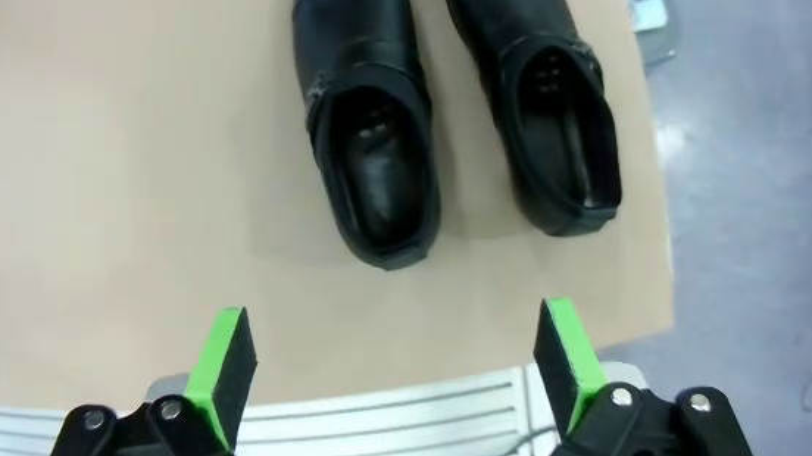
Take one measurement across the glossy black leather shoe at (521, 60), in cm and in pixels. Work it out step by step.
Physical size ≈ 6.8 cm
Opposite edges: (481, 76), (579, 40)
Size in pixels = √((579 - 481)² + (76 - 40)²) = 104 px
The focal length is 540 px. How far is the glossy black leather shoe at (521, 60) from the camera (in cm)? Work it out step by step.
Distance from the camera = focal length · physical size / size in pixels = 540 · 6.8 / 104 = 35.3 cm
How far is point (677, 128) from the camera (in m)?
1.317
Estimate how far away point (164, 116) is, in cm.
41.3
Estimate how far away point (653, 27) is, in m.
1.143
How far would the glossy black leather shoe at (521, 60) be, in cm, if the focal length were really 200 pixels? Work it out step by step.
Distance from the camera = focal length · physical size / size in pixels = 200 · 6.8 / 104 = 13.1 cm
